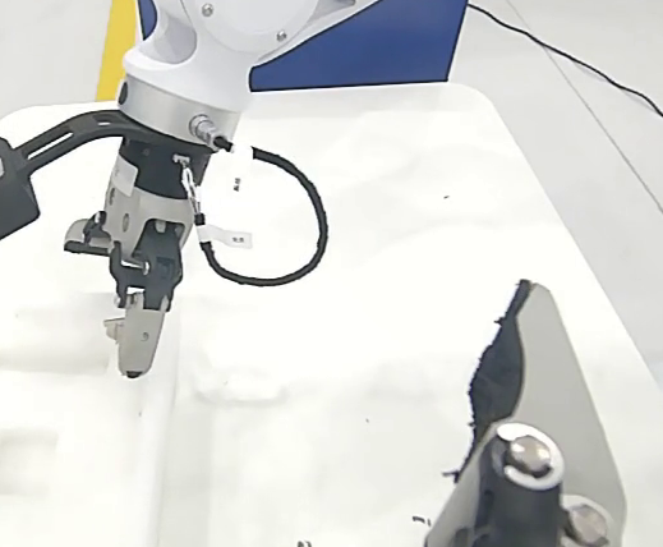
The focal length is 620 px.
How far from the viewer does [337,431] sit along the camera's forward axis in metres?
0.468

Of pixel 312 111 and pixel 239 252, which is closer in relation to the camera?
pixel 239 252

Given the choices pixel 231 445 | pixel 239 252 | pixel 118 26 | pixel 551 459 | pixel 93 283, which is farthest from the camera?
pixel 118 26

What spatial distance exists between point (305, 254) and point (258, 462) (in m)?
0.210

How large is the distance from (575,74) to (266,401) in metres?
1.854

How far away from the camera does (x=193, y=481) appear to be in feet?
1.404

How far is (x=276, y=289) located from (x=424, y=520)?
22.2 centimetres

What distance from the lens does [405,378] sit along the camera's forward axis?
0.506 meters

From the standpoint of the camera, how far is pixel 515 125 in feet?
5.964

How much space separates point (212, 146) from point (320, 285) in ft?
0.793

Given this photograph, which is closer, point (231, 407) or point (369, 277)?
point (231, 407)

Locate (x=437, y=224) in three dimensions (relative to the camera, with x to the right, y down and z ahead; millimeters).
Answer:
(101, -48, 624)

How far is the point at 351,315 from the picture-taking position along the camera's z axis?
0.542 metres

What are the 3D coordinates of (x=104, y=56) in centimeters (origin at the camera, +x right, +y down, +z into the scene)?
(-71.7, -69.6, 184.5)

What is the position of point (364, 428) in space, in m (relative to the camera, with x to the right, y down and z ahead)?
(0.024, 0.116, 0.472)

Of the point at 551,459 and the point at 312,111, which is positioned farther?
the point at 312,111

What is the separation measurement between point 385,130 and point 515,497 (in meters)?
0.662

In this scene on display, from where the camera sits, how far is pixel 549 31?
2.161 m

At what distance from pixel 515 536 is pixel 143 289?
322 millimetres

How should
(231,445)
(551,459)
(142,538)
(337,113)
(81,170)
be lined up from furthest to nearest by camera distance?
(337,113) > (81,170) > (231,445) > (142,538) > (551,459)

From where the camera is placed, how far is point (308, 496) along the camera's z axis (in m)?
0.431

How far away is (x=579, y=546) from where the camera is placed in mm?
86

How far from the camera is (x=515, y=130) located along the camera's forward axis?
1803 millimetres
